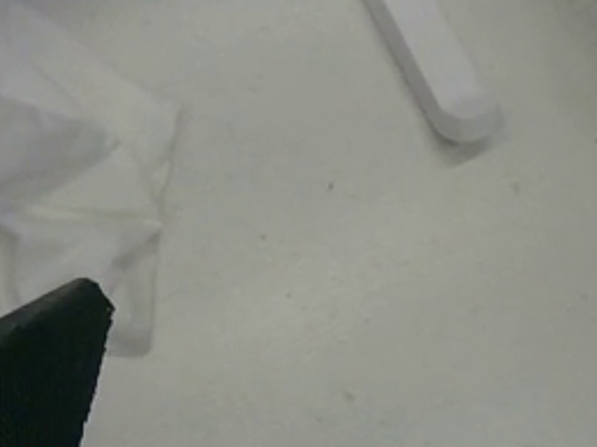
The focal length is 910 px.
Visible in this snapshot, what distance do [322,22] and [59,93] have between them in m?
0.148

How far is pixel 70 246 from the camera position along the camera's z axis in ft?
1.420

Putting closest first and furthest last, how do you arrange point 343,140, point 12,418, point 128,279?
point 12,418 < point 128,279 < point 343,140

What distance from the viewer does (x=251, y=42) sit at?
0.479 m

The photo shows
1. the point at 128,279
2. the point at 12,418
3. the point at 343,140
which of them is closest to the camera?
the point at 12,418

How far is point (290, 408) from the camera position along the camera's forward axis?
42.9 centimetres

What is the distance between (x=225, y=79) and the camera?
0.472 m

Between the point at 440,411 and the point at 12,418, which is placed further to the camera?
the point at 440,411

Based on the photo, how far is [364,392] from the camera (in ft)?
1.429

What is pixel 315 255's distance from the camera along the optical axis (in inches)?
17.78

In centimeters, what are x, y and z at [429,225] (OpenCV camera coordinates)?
(6.8, 0.1, 46.4)

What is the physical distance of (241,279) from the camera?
44.4cm

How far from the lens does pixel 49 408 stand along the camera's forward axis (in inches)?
5.33

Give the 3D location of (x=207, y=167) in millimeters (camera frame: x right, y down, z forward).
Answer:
(-44, -28, 457)

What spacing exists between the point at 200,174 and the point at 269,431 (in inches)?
5.08

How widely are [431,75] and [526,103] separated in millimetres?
63

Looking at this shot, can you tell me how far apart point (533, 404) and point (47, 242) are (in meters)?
0.246

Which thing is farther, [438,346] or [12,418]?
[438,346]

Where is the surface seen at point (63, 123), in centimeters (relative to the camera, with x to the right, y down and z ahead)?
(-10.3, -4.5, 41.6)

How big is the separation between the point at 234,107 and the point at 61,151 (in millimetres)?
90

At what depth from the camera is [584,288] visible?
465 millimetres

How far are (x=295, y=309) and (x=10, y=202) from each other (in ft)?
0.457

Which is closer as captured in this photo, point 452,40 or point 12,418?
point 12,418
